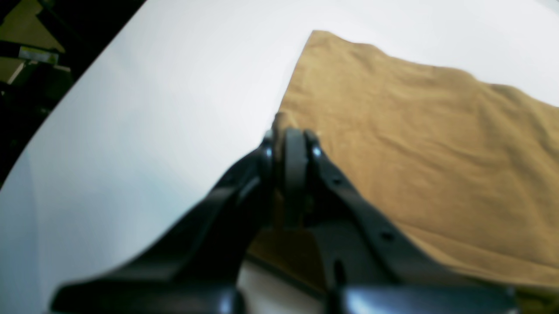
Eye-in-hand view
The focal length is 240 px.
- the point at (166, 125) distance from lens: 0.25 metres
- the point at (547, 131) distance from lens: 0.23 metres
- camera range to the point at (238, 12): 0.34 metres
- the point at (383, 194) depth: 0.21 metres
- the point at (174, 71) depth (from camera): 0.29 metres
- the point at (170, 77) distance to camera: 0.29 metres
